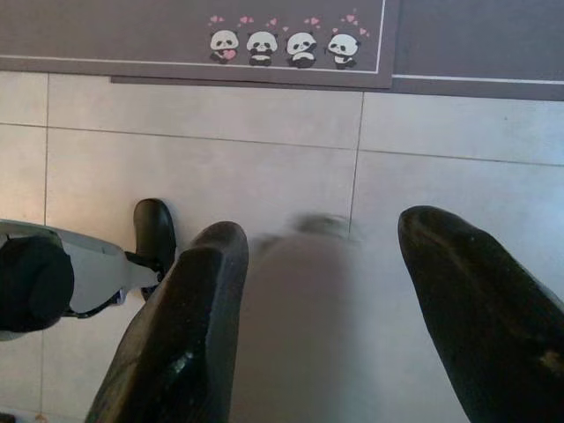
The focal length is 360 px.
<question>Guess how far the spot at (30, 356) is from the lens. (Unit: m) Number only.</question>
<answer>0.683</answer>
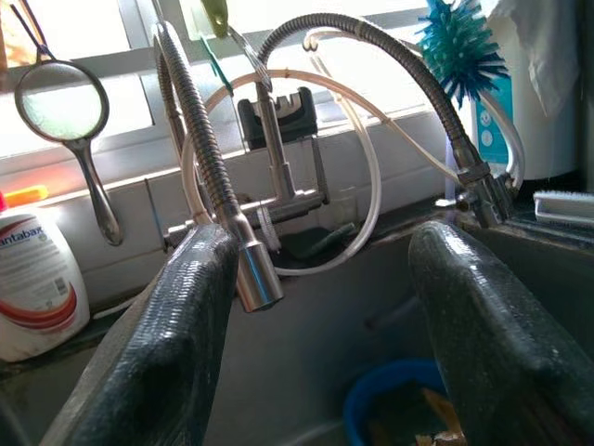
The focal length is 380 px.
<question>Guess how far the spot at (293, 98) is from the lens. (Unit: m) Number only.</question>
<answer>0.447</answer>
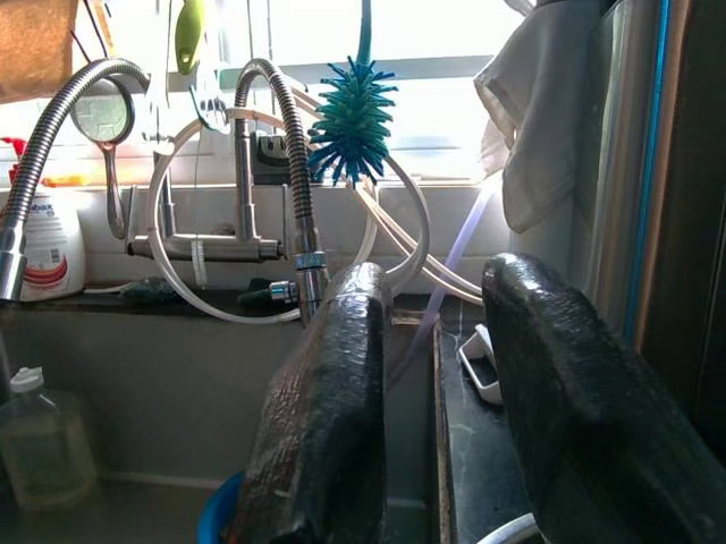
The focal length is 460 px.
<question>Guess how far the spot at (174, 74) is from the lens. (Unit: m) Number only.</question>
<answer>0.453</answer>
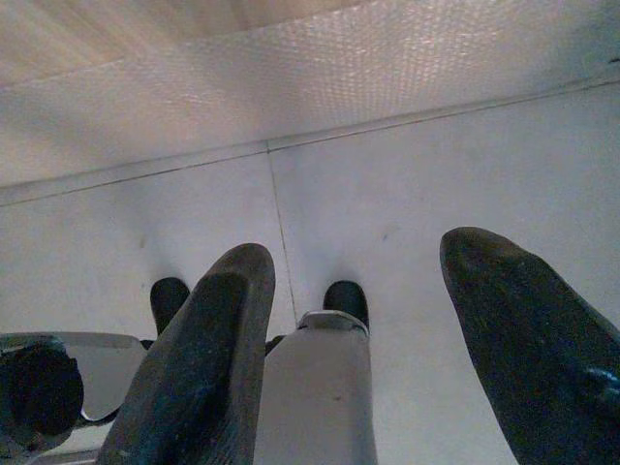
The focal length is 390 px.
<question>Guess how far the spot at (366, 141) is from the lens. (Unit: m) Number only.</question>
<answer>0.603</answer>
